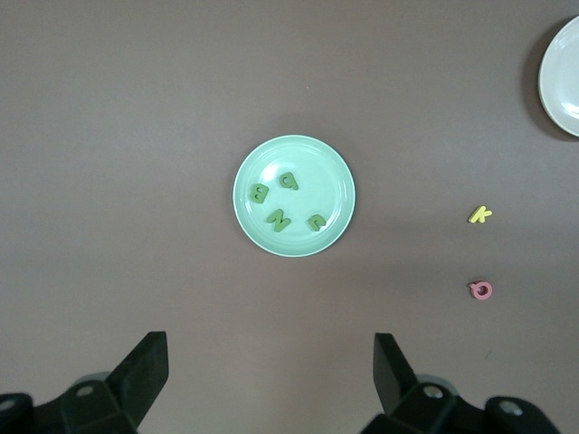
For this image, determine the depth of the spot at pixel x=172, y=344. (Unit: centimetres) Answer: 63.8 centimetres
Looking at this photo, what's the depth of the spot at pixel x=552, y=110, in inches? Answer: 22.0 inches
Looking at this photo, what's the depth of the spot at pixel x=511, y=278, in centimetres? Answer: 61.1 centimetres
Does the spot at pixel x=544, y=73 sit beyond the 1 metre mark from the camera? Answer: no
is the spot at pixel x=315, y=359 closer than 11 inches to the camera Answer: no
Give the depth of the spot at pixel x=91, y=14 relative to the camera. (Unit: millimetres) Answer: 567 millimetres
